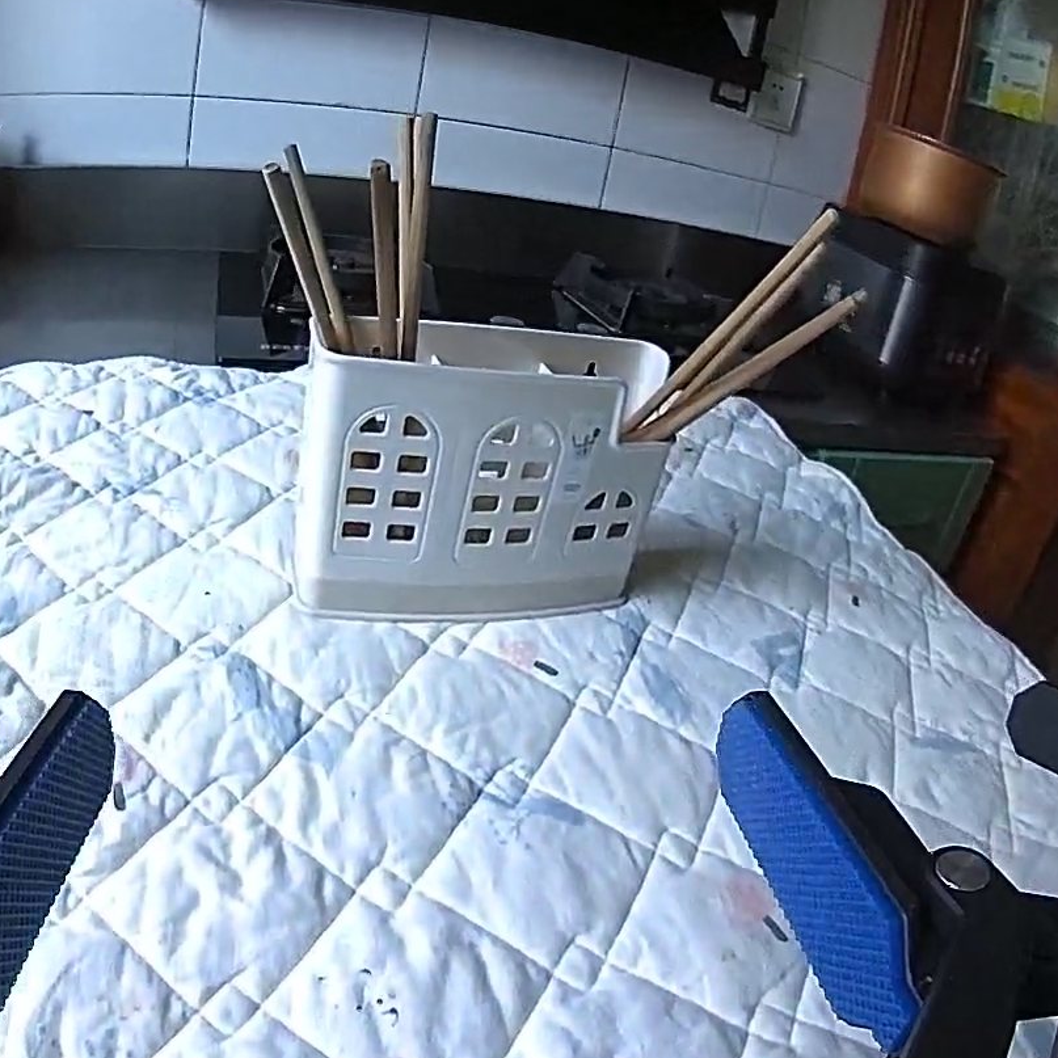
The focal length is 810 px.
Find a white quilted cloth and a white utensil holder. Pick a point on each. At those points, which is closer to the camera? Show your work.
White quilted cloth: pixel (417, 952), depth ≈ 25.1 cm
White utensil holder: pixel (468, 479), depth ≈ 38.7 cm
Depths: 25.1 < 38.7
Closer to the camera: white quilted cloth
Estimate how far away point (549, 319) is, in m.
1.04
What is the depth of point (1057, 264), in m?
0.94
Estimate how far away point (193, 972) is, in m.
0.23
